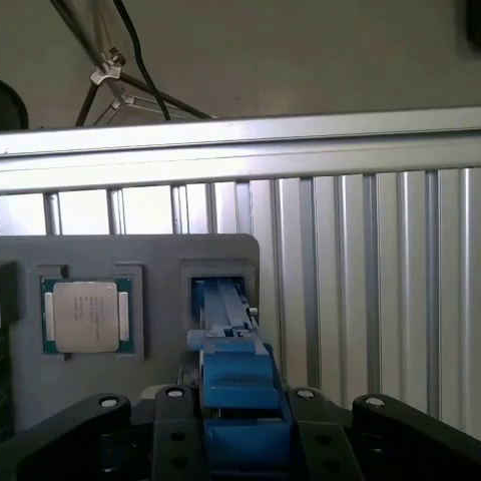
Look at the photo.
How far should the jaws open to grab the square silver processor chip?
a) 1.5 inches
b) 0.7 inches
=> a
